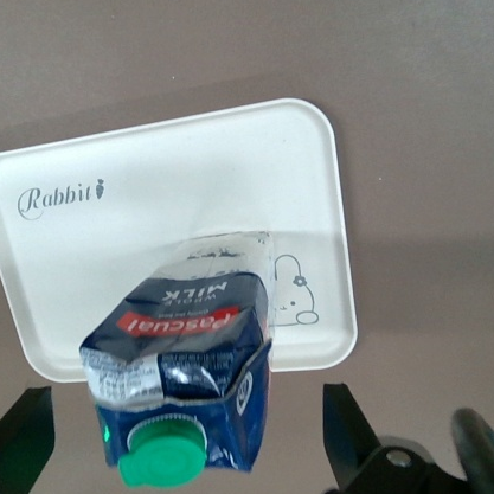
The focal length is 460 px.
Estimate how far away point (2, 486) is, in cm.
11.4
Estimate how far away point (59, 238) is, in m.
0.401
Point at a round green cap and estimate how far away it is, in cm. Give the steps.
Location: (166, 455)
Edges: (126, 453), (205, 453)
Size in pixels = 205 - 126 = 79 px
True size: about 3.1 cm
Depth = focal length * true size / size in pixels = 460 * 3.1 / 79 = 18.1 cm
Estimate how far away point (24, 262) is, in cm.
41.4
